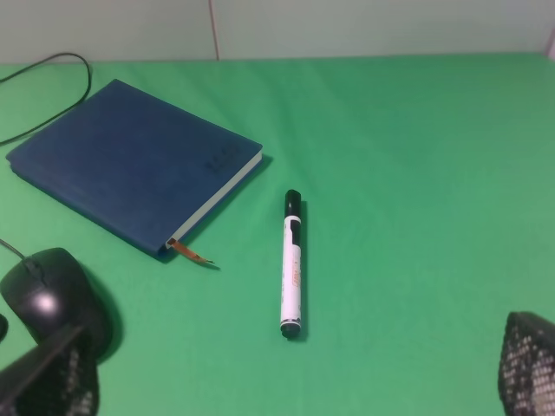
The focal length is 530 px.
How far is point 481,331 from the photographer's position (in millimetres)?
404

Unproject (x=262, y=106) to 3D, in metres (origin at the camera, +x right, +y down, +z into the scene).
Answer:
(-0.019, -0.115, 0.589)

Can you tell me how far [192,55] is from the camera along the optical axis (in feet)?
2.121

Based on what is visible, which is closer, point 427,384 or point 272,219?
point 427,384

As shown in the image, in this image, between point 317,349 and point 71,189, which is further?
point 71,189

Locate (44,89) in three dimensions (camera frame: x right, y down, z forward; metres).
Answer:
(-0.268, -0.137, 0.610)

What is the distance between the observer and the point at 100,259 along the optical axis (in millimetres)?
447

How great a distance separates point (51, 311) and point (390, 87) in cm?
43.2

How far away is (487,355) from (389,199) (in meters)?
0.164

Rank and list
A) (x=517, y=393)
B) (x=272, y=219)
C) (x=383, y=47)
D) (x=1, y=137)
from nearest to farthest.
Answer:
(x=517, y=393), (x=272, y=219), (x=1, y=137), (x=383, y=47)

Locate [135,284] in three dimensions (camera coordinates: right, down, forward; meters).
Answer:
(-0.117, 0.062, 0.431)

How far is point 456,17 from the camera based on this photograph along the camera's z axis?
62.1 centimetres

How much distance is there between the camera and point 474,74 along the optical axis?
0.631m

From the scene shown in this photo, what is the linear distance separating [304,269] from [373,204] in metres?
0.100

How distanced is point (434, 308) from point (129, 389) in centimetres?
23.6

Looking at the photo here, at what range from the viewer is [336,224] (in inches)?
18.66

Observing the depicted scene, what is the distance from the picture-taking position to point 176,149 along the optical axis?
0.528 m

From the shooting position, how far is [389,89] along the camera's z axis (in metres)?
0.610

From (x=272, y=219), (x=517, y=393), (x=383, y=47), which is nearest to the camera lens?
(x=517, y=393)

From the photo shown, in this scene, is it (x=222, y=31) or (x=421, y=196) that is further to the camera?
(x=222, y=31)

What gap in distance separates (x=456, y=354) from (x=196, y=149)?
303 millimetres

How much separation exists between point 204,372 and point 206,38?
0.405m

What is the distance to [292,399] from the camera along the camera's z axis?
36.8 centimetres
